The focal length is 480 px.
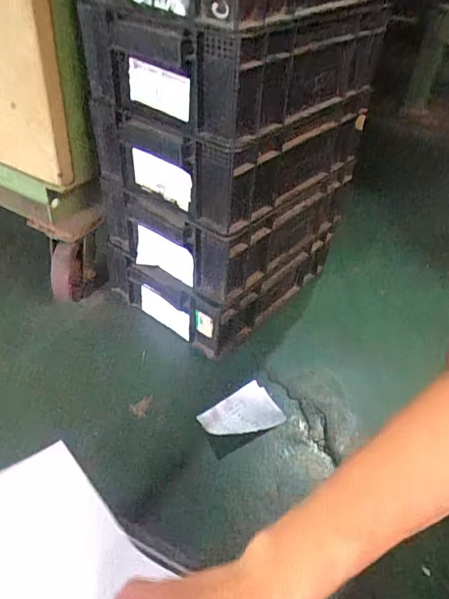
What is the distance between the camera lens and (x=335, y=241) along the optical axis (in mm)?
886

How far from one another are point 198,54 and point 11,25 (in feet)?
0.772

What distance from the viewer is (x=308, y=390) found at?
0.723 m

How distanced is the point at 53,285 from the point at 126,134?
304 millimetres

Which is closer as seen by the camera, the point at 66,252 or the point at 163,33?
the point at 163,33

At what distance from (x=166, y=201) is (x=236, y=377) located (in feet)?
0.897

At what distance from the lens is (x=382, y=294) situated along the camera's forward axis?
3.012 feet

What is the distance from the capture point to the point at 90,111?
614 mm

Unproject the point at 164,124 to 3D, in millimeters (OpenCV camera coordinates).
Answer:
(-70, -202, 555)

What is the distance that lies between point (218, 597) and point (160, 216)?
0.455m

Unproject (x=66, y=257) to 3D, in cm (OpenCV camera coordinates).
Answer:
(-25.3, -6.7, 76.5)

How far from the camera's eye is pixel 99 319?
767 mm

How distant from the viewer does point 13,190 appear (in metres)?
0.774

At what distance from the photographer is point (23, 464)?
1.183 ft

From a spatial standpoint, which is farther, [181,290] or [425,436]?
[181,290]

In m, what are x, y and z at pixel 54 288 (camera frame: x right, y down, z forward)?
(-0.274, -0.018, 0.771)

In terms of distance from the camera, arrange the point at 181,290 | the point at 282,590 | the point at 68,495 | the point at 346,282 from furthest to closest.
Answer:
the point at 346,282
the point at 181,290
the point at 68,495
the point at 282,590

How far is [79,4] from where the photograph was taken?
0.538 m

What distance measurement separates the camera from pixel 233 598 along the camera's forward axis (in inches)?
10.93

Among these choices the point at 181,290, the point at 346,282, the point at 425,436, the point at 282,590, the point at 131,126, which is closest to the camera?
the point at 282,590

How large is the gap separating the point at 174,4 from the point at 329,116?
0.862ft

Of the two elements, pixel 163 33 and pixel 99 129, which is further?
pixel 99 129

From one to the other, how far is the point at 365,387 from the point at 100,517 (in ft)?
1.648
